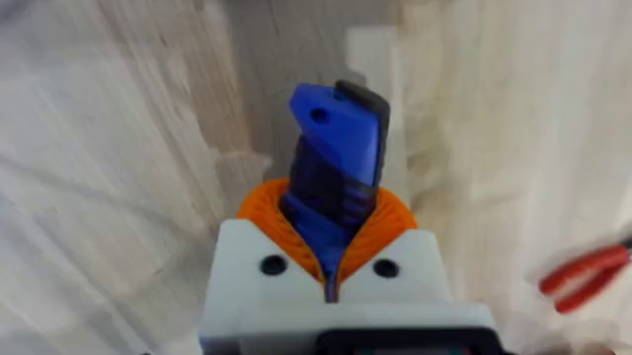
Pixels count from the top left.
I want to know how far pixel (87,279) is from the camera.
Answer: It's about 243mm away.
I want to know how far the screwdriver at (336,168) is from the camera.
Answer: It's about 164mm away.
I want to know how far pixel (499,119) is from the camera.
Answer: It's about 233mm away.
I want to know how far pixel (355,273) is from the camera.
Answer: It's about 131mm away.
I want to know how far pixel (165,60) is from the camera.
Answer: It's about 177mm away.
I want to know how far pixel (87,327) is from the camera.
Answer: It's about 268mm away.
